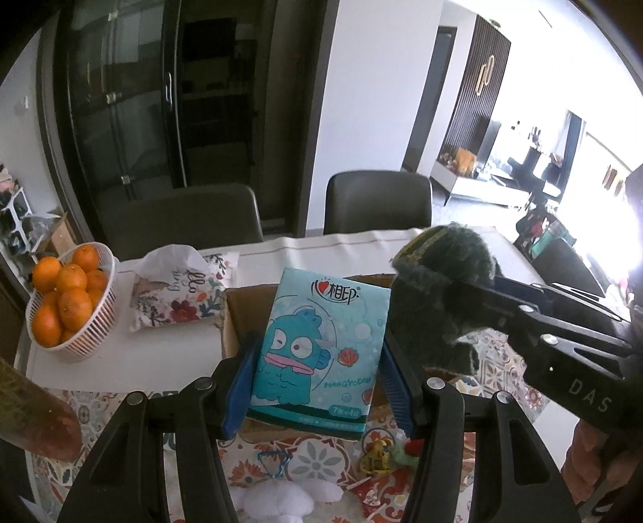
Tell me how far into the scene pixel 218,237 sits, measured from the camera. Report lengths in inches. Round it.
19 in.
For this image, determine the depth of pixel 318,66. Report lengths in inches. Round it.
34 in.
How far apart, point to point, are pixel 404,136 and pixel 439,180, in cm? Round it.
136 cm.
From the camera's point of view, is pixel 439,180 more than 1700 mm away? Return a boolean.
True
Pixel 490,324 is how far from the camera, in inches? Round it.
4 in.
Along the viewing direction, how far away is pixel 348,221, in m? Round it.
0.62 m.
